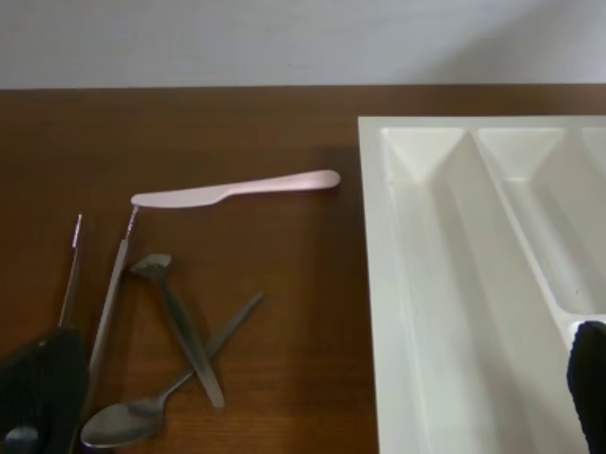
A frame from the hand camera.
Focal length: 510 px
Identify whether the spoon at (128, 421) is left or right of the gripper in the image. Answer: left
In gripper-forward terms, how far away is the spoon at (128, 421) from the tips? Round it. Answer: approx. 11 cm
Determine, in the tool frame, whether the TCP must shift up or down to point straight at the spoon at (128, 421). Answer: down
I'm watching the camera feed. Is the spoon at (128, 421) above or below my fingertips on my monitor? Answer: below
